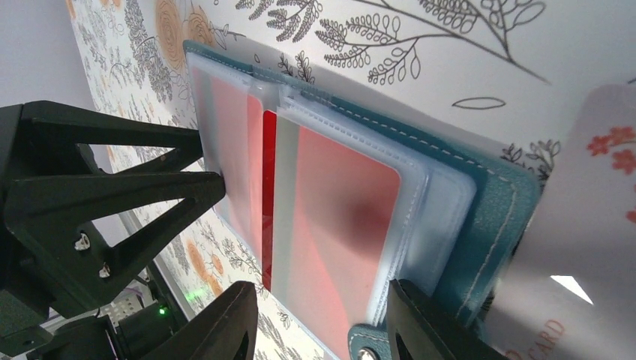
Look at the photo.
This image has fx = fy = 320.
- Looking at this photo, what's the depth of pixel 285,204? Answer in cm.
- 12.3cm.
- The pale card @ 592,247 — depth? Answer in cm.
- 6.1cm.
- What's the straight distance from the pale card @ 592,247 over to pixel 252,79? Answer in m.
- 0.108m.
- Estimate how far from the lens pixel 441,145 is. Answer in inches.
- 3.1in.
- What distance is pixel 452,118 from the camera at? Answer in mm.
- 74mm.
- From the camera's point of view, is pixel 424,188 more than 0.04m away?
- Yes.
